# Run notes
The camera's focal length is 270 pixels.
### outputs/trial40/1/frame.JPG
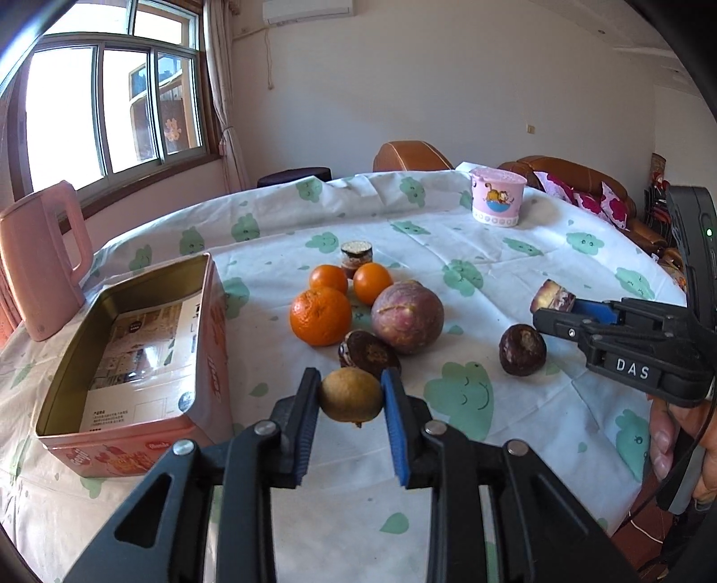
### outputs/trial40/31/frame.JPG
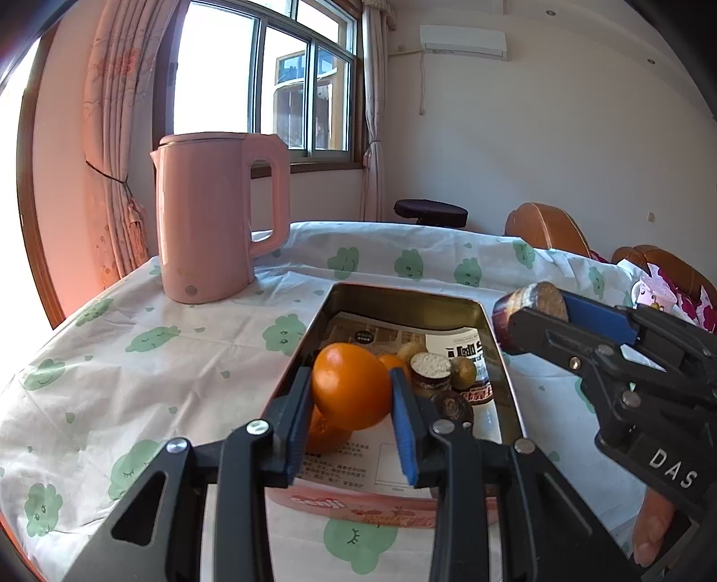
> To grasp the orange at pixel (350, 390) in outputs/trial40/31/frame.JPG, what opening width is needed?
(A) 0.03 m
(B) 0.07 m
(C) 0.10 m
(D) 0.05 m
(A) 0.03 m
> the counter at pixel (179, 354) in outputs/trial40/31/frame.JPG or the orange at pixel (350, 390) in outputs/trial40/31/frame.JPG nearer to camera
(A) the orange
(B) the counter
(A) the orange
